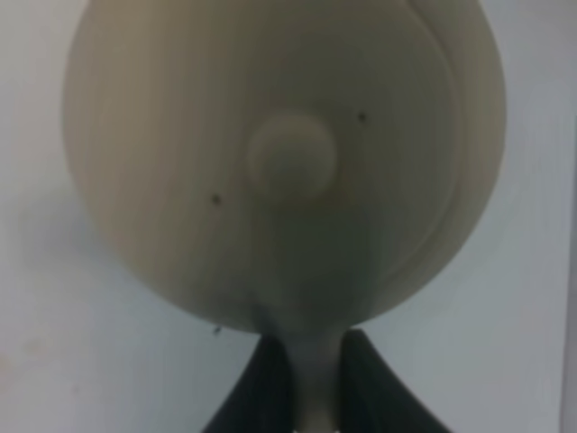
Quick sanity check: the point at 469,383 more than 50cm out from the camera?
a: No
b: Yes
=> a: No
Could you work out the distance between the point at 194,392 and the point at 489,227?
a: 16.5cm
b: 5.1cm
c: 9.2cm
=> a: 16.5cm
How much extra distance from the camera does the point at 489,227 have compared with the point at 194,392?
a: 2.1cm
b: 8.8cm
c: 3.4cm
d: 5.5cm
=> d: 5.5cm
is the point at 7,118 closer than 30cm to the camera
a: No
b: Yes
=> b: Yes
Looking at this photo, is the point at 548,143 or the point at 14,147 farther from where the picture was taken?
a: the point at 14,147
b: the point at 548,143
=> b: the point at 548,143
